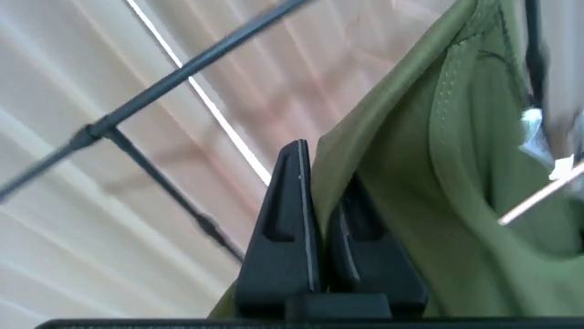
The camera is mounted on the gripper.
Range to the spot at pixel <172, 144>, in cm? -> 79 cm
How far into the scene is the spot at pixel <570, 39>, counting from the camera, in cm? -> 81 cm
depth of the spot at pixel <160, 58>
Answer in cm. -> 66 cm
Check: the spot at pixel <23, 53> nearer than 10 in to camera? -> no
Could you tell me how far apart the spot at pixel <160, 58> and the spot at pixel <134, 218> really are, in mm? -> 480 mm
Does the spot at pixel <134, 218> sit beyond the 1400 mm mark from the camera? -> no
